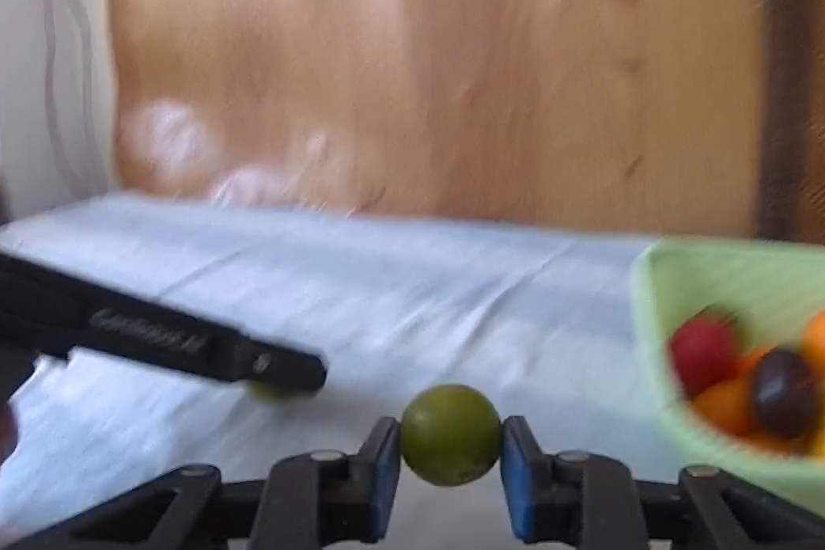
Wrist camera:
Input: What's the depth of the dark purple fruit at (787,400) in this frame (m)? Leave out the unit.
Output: 0.156
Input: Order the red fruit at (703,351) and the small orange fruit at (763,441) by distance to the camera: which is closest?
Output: small orange fruit
